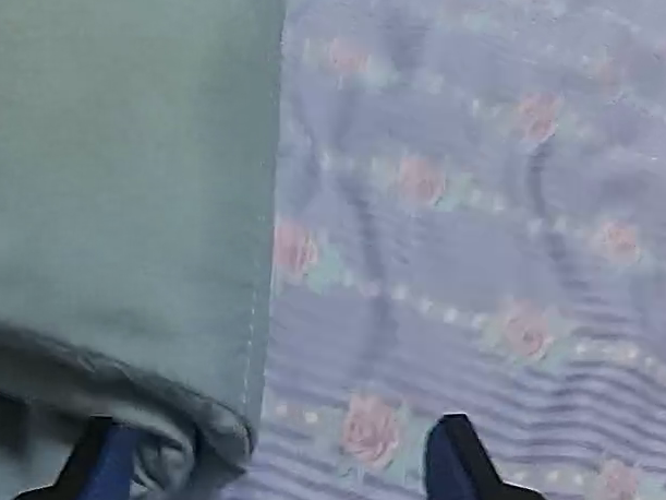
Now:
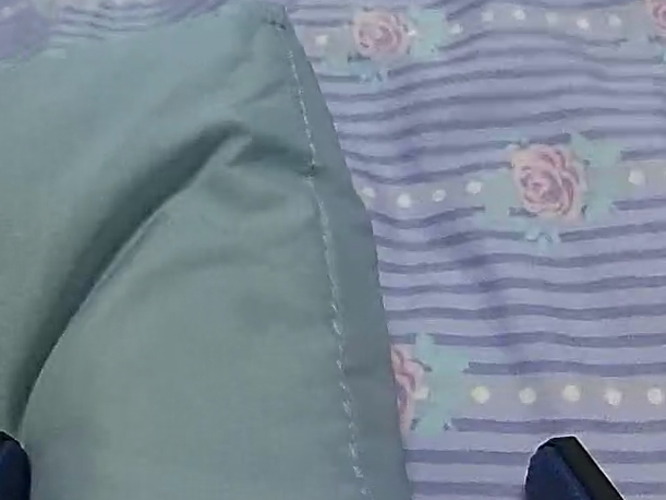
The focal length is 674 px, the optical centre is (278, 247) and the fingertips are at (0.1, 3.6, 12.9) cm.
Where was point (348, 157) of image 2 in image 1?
[302, 120]
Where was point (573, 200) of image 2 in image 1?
[433, 194]
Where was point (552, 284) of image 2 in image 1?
[404, 230]
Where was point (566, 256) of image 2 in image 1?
[417, 219]
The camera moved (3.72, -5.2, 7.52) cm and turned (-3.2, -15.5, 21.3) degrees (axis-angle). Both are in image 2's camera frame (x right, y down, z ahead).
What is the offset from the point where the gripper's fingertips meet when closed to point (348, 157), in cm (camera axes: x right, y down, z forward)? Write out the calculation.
Match in image 1: (302, 120)
Lens distortion: small
With the camera's turn undone = (302, 120) rotated by (3.2, 15.5, -21.3) degrees = (429, 41)
Parallax in y = 41 − 157 = -116 px
Pixels from centre = 41 − 247 = -206 px
Depth = (focal length × move down − pixels from centre × move ahead) / parallax = (674 × (-5.2) − (-206) × 7.52) / (-116) = (-3504.8 − (-1549.12)) / (-116) = -1955.68 / (-116) = 16.9 cm
Right of the camera = (x − centre x) × depth / focal length = (348 − 278) × 16.9 / 674 = 1.8 cm
Down from the camera = (y − centre y) × depth / focal length = (157 − 247) × 16.9 / 674 = -2.3 cm
From the fingertips = (right, down, depth) − fingertips = (1.8, -2.3, 16.9) − (0.1, 3.6, 12.9) = (1.7, -5.9, 4.0) cm
If I closed now, would that point be between the fingertips? no
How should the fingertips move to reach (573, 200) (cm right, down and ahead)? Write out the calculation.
Match in image 1: (433, 194)
Lens distortion: large, but it mostly cancels out here
With the camera's turn undone = (433, 194) rotated by (3.2, 15.5, -21.3) degrees = (599, 54)
Parallax in y = 54 − 200 = -146 px
Pixels from centre = 54 − 247 = -193 px
Depth = (focal length × move down − pixels from centre × move ahead) / parallax = (674 × (-5.2) − (-193) × 7.52) / (-146) = (-3504.8 − (-1451.36)) / (-146) = -2053.44 / (-146) = 14.1 cm
Right of the camera ≈ 6.6 cm
Down from the camera ≈ -1.0 cm
From the fingertips = (right, down, depth) − fingertips = (6.6, -1.0, 14.1) − (0.1, 3.6, 12.9) = (6.5, -4.6, 1.2) cm
If I closed now, would that point be between the fingertips? no
